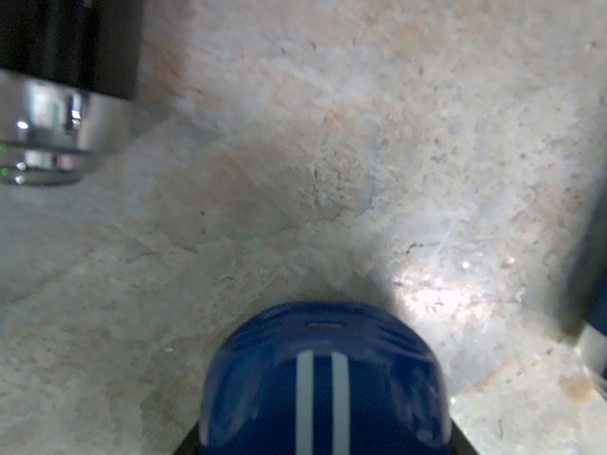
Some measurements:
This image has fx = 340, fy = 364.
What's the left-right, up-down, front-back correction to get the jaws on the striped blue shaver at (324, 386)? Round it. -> right: 0 centimeters, up: 4 centimeters, back: 2 centimeters
